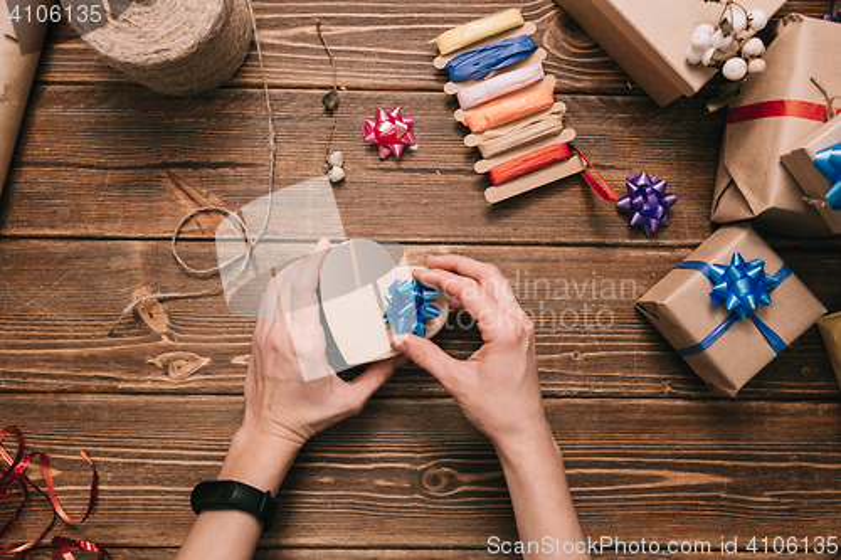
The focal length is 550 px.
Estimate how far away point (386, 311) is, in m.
0.43
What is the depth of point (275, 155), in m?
0.48
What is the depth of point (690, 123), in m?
0.49
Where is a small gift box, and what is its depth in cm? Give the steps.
Pixel: (730, 308)
Edge pixels: (655, 325), (806, 288)
Size in the image = √((806 − 655)² + (325 − 288)²) = 155 px
Real size ≈ 12.3 cm
Distance from the camera = focal length × real size / size in the image = 550 × 12.3 / 155 = 43.6 cm
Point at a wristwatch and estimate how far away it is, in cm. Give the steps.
Pixel: (234, 500)
Edge pixels: (194, 491), (276, 508)
Size in the image = √((276 − 194)² + (508 − 491)²) = 84 px
Real size ≈ 6.2 cm
Distance from the camera = focal length × real size / size in the image = 550 × 6.2 / 84 = 40.6 cm
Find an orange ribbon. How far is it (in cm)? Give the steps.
Pixel: (510, 108)
Edge pixels: (465, 123), (554, 93)
Size in the image = √((554 − 465)² + (123 − 93)²) = 94 px
Real size ≈ 7.9 cm
Distance from the camera = focal length × real size / size in the image = 550 × 7.9 / 94 = 46.2 cm
